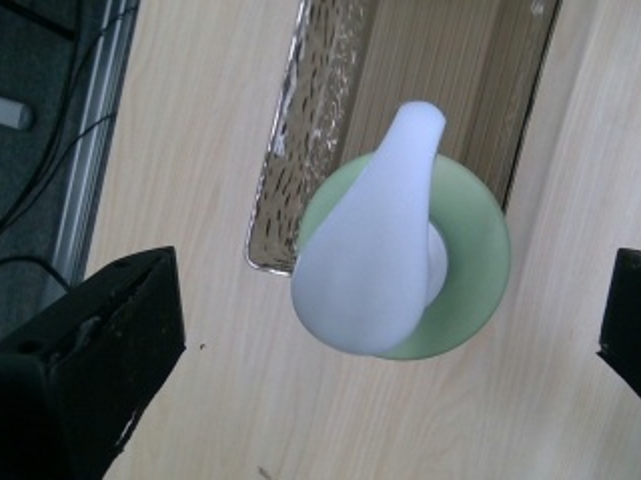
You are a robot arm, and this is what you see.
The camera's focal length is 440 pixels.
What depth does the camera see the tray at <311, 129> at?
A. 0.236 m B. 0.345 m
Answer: B
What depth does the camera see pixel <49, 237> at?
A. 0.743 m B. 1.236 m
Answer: B
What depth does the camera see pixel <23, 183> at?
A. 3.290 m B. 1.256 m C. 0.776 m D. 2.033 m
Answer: B
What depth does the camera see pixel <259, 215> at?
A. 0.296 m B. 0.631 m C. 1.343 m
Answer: A
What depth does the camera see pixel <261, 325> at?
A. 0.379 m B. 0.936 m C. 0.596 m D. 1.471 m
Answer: A
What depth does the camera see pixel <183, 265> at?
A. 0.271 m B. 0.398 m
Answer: B
